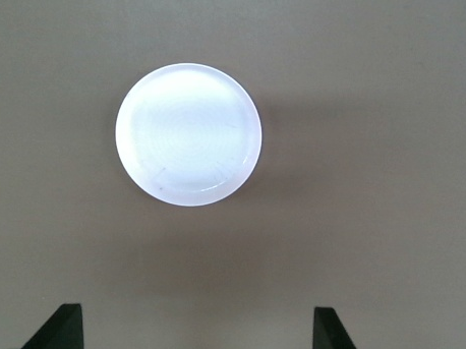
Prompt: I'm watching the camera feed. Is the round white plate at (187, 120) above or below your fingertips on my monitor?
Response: The round white plate at (187, 120) appears above the fingertips in the photo.

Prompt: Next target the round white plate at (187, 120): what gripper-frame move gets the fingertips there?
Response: The move is 0.037 m left, 0.086 m up and 0.355 m forward.

